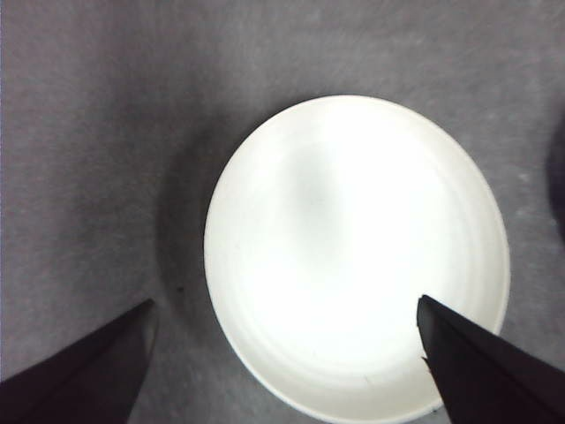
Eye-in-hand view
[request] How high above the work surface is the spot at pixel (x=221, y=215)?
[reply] 1.9 centimetres
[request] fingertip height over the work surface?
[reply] 13.4 centimetres
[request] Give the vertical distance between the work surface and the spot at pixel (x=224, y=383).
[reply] 0.0 centimetres
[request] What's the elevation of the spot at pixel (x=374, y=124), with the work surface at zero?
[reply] 1.6 centimetres
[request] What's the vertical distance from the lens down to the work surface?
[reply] 25.7 centimetres
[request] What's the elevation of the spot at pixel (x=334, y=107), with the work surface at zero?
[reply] 2.2 centimetres
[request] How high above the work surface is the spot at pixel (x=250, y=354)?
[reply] 2.0 centimetres
